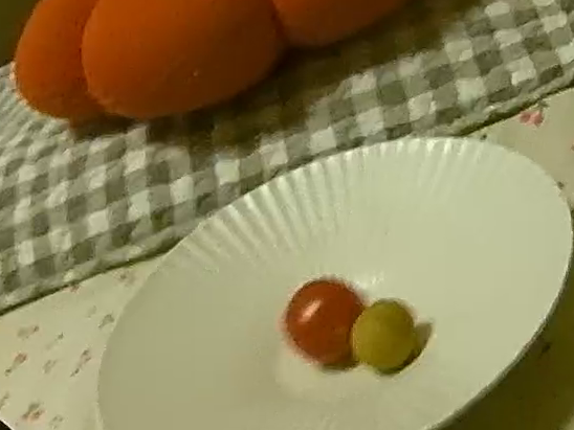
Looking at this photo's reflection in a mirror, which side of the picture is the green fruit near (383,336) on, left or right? Left
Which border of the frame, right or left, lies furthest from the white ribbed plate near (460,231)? Left
